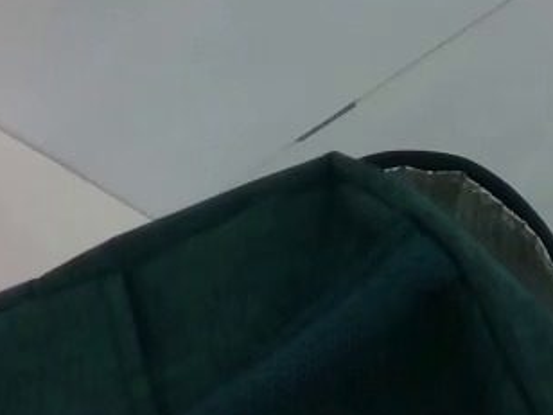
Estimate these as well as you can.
<question>Work out how far point (509, 8) is from point (347, 11). (Unit: inches) Tell me briefly.</question>
<answer>I'd say 5.1 inches.</answer>
<question>Tell me how far into the scene point (509, 8) sits, measured from the camera. (Unit: inches) Tell me briefly.</question>
<answer>The depth is 26.5 inches.</answer>
<question>Point (532, 158) further away than point (347, 11)? Yes or no?</question>
<answer>Yes.</answer>
